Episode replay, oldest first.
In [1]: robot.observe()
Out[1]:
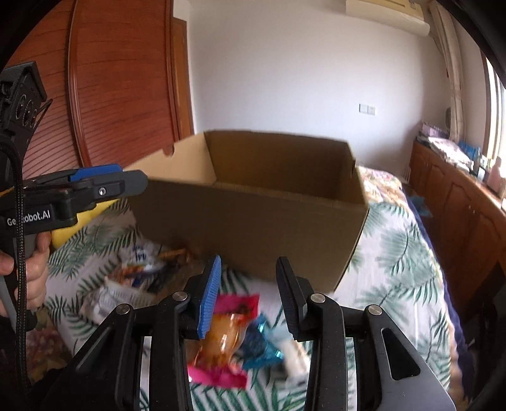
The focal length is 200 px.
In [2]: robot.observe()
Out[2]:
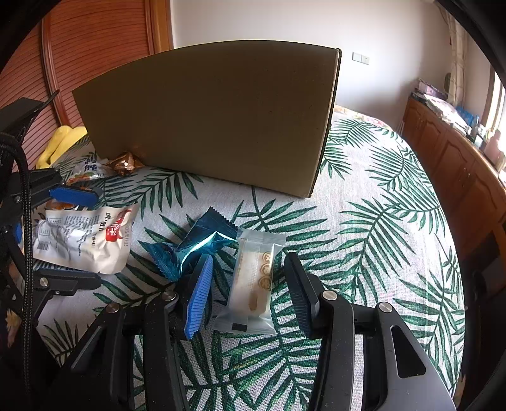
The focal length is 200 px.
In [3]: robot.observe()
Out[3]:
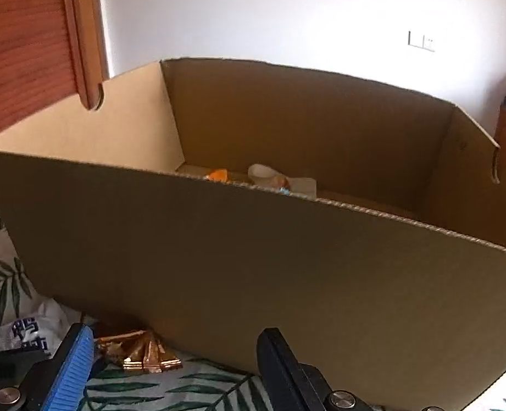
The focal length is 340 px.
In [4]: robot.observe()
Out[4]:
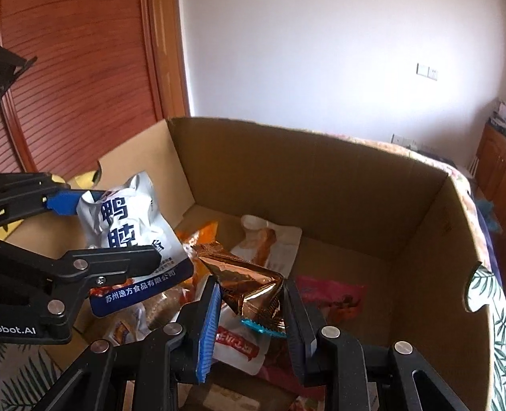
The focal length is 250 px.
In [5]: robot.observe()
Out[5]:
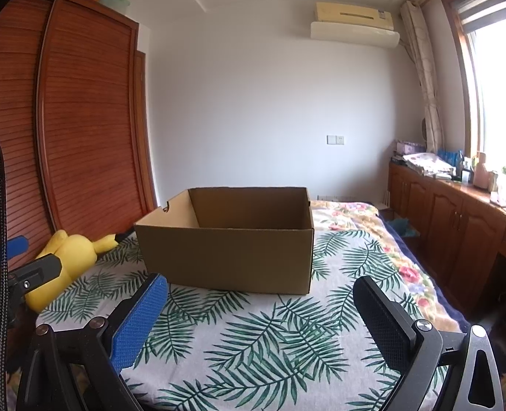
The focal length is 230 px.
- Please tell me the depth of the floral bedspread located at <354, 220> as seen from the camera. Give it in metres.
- 1.212 m
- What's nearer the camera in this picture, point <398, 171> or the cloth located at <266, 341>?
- the cloth located at <266, 341>
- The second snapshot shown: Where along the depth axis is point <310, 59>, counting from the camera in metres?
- 0.080 m
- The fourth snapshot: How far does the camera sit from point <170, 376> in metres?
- 0.056 m
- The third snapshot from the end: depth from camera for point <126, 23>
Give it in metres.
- 1.847 m
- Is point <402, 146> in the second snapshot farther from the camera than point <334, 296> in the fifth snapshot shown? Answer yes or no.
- no
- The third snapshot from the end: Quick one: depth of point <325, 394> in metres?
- 0.080 m
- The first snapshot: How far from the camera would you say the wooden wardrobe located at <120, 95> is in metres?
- 0.707 m
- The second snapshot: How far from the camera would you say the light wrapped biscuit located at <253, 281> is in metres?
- 0.103 m
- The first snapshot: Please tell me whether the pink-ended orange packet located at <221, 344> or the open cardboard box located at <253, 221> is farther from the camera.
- the open cardboard box
